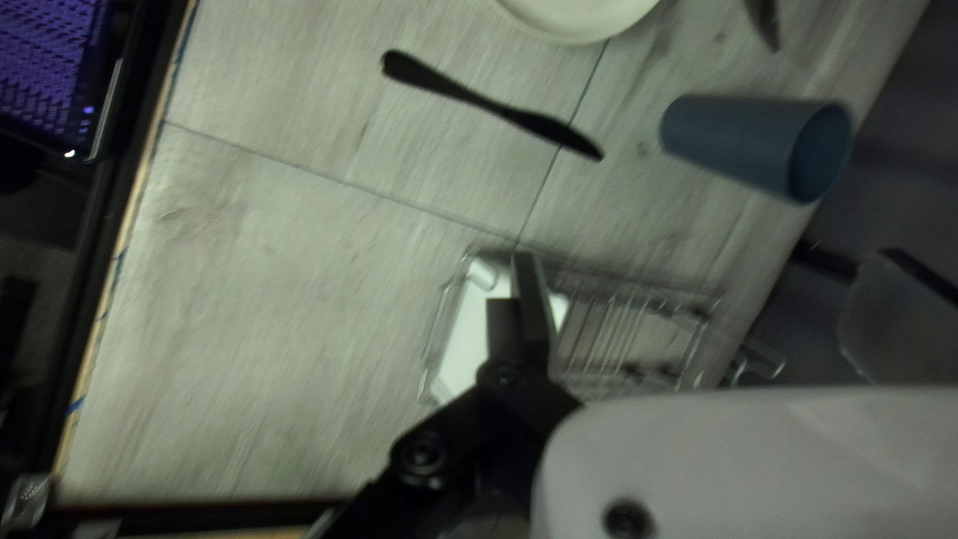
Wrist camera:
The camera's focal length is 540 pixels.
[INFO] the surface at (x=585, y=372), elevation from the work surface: 0.0 centimetres.
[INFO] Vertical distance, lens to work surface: 40.5 centimetres.
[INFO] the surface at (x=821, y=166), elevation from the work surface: 13.4 centimetres.
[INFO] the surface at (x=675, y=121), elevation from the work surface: 2.0 centimetres.
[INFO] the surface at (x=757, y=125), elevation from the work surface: 11.3 centimetres.
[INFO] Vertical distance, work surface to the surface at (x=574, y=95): 0.0 centimetres.
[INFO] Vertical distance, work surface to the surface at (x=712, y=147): 7.3 centimetres.
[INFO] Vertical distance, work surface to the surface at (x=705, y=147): 6.4 centimetres.
